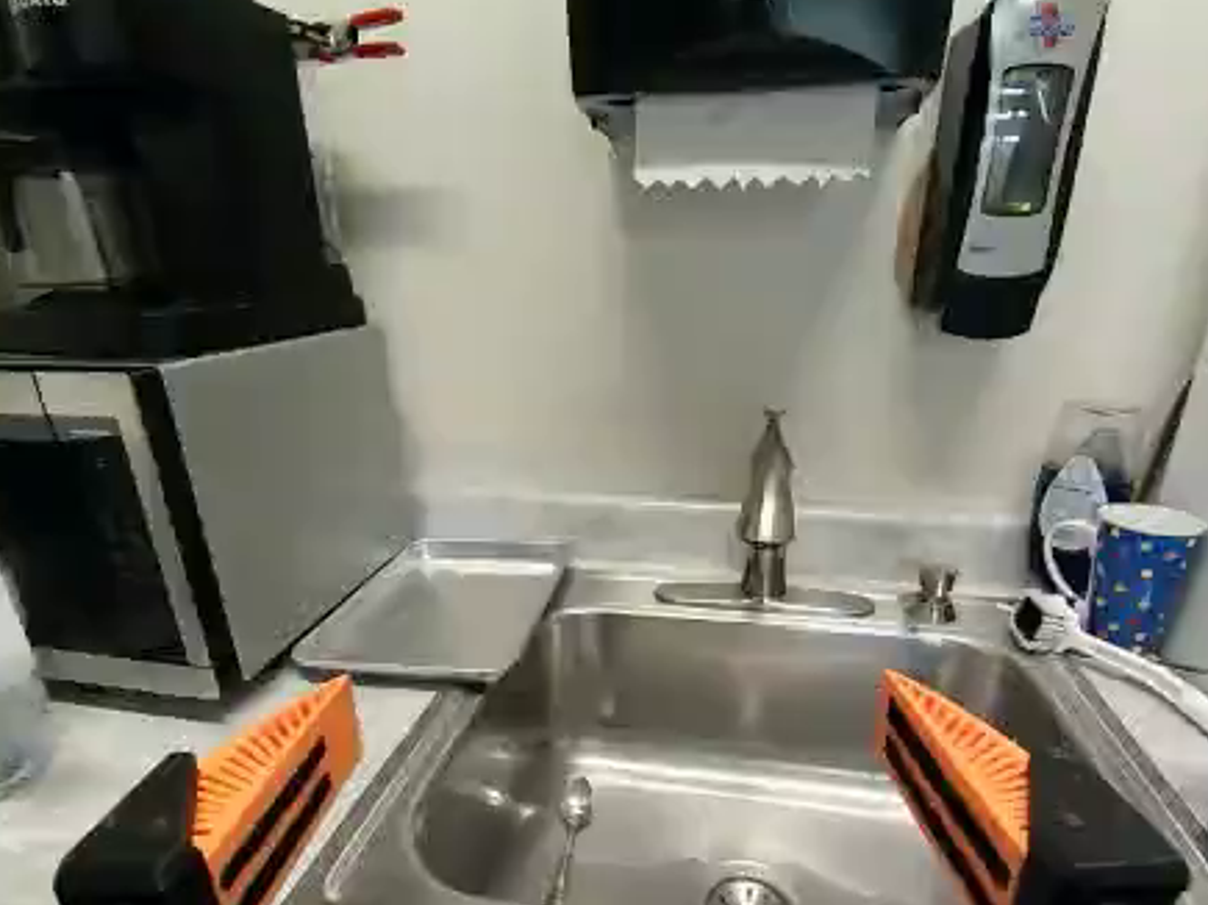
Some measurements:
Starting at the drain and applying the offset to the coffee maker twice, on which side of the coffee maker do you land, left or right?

Left.

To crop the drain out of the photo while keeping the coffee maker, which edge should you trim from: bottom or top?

Bottom.

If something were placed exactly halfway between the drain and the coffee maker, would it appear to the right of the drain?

No.

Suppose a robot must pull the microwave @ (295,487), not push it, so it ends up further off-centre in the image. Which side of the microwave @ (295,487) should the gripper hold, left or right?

Left.

